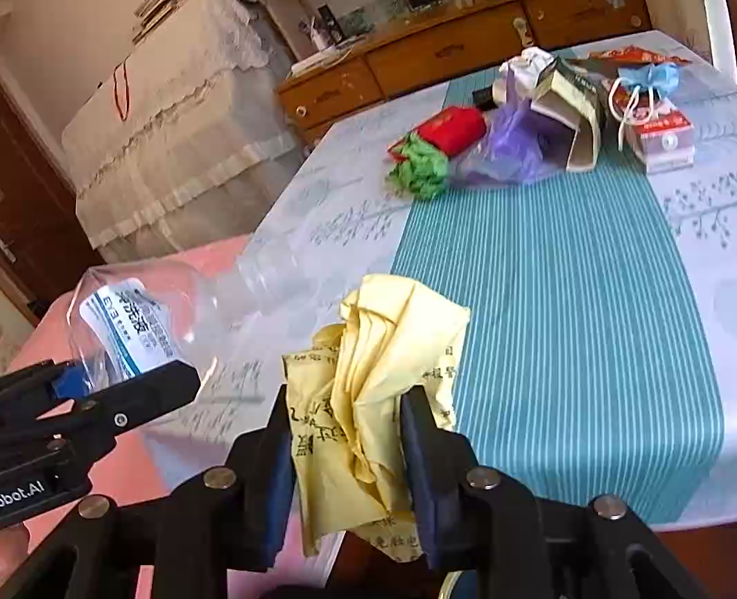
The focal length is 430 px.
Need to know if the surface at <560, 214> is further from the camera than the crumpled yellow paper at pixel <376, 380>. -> Yes.
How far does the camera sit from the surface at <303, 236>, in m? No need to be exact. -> 0.47 m.
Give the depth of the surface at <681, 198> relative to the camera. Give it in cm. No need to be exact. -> Looks like 24 cm.
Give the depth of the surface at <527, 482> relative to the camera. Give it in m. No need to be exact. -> 0.20 m.
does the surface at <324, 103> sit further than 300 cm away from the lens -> No.
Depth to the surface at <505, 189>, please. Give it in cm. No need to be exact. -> About 35 cm.
